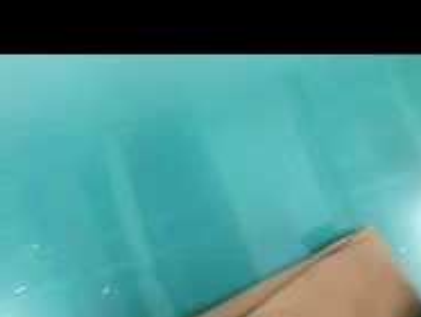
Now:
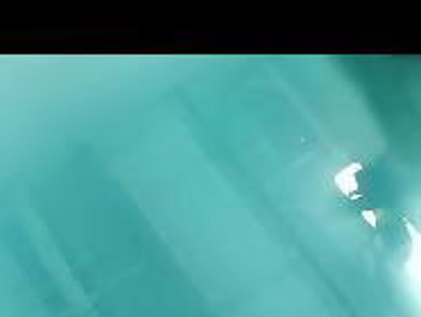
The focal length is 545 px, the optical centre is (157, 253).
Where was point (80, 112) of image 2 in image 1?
[291, 79]
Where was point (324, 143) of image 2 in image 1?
out of view
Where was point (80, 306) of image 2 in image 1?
[253, 269]
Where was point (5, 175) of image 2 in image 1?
[206, 123]
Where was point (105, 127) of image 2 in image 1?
[312, 101]
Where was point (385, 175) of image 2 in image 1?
out of view
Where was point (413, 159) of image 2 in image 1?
out of view
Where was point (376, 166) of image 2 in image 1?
out of view
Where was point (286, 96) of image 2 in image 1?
out of view
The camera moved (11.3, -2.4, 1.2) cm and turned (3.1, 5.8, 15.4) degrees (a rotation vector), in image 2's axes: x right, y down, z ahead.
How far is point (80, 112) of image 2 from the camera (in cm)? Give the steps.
Match in image 1: (291, 79)
Lens distortion: small
With the camera's turn undone = (291, 79) rotated by (-3.1, -5.8, -15.4) degrees = (187, 92)
Disparity in x = 187 - 80 = 107 px
Pixels from centre = 187 - 157 = 30 px
Depth = (focal length * move right - pixels from centre * move ahead) / disparity = (545 * 11.3 - 30 * 1.2) / 107 = (6158.5 - 36) / 107 = 6122.5 / 107 = 57.2 cm
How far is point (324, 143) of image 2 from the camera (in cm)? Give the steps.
Match in image 1: out of view, so can't triangulate
Depth by eye ~ 56.6 cm
